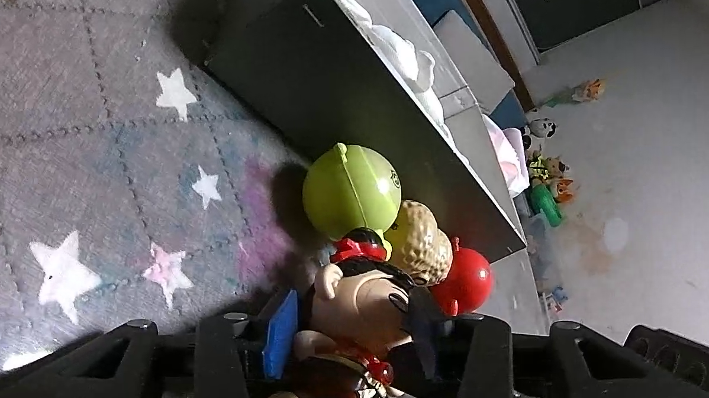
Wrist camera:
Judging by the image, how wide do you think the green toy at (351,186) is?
4.6 centimeters
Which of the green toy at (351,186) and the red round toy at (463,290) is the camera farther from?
The red round toy
